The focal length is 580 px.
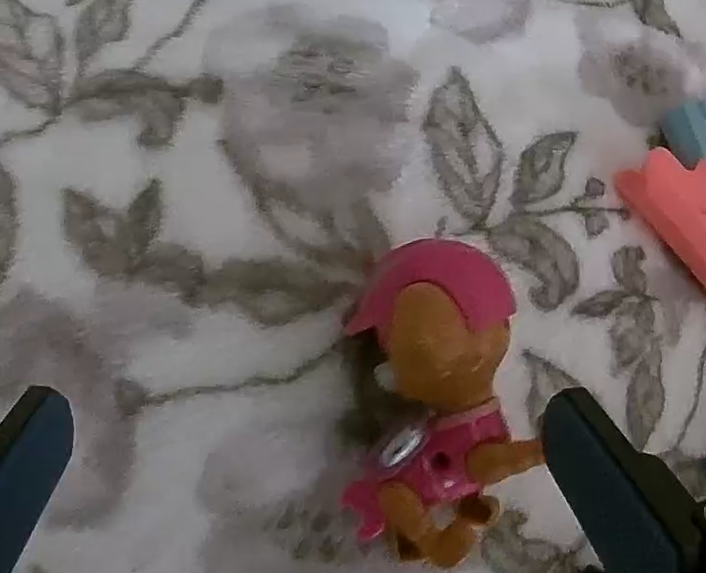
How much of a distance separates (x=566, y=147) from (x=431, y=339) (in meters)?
0.100

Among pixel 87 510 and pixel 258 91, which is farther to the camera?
pixel 258 91

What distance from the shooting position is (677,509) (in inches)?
2.88

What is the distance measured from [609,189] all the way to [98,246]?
16.4 centimetres

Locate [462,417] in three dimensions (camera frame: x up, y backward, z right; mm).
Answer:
(-31, -133, 26)

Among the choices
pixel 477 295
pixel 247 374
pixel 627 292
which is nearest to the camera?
pixel 477 295

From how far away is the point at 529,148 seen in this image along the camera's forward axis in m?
0.179

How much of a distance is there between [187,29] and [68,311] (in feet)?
0.309

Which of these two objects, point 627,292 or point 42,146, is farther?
point 627,292

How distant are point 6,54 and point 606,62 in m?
0.213

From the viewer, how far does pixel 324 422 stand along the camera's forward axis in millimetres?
151

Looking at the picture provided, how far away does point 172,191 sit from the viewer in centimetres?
15.3

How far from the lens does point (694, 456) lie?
0.172m

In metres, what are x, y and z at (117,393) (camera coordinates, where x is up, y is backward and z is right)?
(-0.029, -0.141, -0.061)

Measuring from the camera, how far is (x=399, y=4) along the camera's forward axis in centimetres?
17.8

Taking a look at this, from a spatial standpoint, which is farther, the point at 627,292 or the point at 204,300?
the point at 627,292

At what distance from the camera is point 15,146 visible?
14.6 centimetres

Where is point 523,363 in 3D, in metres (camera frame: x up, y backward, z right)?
(-0.023, -0.166, 0.051)

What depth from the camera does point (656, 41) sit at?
7.65 inches

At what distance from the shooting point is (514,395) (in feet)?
0.535

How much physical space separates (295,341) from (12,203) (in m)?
0.090

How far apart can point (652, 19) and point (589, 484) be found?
0.204m

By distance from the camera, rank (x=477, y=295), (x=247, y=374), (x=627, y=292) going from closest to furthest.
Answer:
(x=477, y=295), (x=247, y=374), (x=627, y=292)
